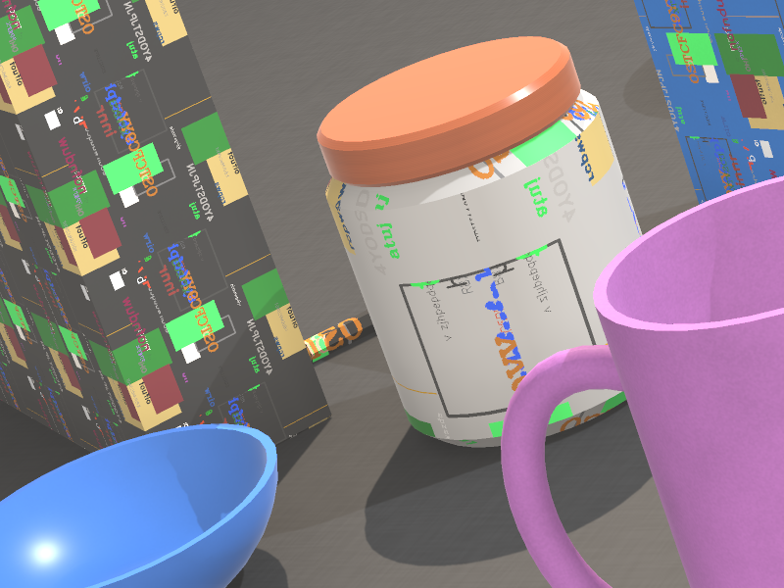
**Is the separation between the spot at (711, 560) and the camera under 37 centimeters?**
no

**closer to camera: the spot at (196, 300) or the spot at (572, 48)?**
the spot at (196, 300)

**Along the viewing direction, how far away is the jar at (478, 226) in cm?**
approx. 79.7 centimeters

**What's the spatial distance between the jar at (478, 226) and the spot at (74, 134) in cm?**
approx. 13.4 centimeters

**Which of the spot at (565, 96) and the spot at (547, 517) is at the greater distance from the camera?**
the spot at (565, 96)

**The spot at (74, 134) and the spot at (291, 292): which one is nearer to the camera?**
the spot at (74, 134)

